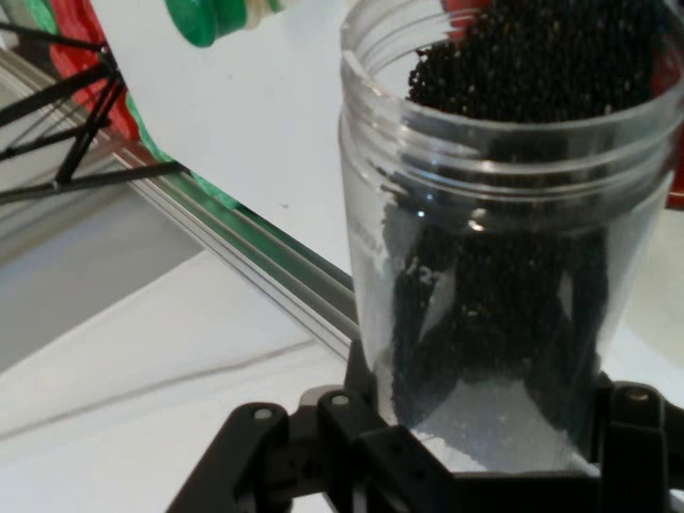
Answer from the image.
**Question:** For the surface at (182, 72) and the surface at (249, 399), whose distance to the camera is larger?
**Answer:** the surface at (249, 399)

**Question:** What is the distance between the camera and the surface at (153, 372)?
**Answer:** 77.1cm

**Question:** Distance from the surface at (98, 196) to the surface at (182, 72)?
**Answer:** 54.0cm

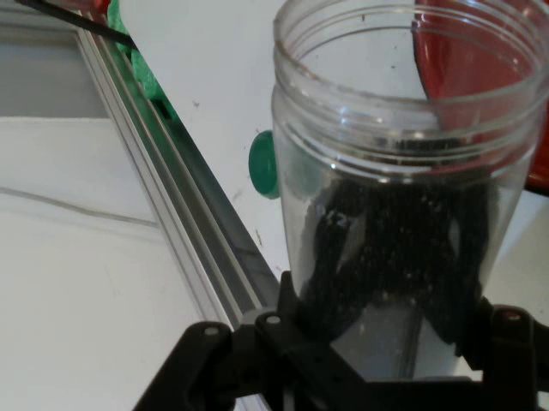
**Question:** For the surface at (12, 262) and the surface at (209, 44), whose distance to the camera is larger?
**Answer:** the surface at (12, 262)

**Question:** What is the distance between the camera and the surface at (51, 380)?
**Answer:** 53.9cm

**Question:** Distance from the surface at (51, 380) to the surface at (219, 188)?
**Answer:** 34.4cm

